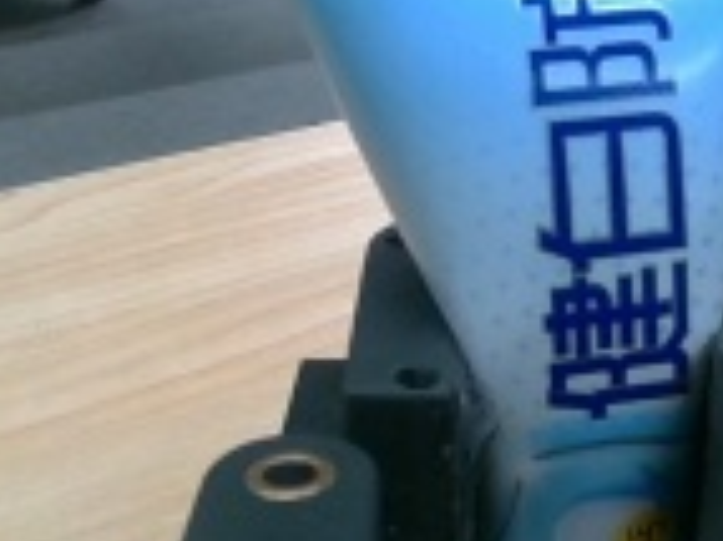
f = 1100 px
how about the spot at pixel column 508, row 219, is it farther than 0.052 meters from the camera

Yes.

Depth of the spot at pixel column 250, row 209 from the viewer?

Around 0.397 meters.

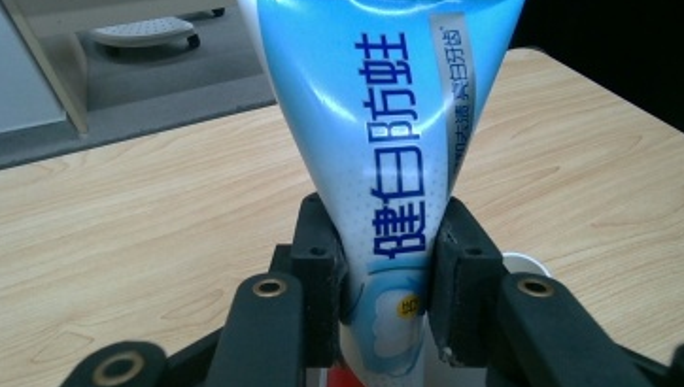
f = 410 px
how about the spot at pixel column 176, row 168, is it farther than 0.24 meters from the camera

Yes.

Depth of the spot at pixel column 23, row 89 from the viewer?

Around 1.204 meters.

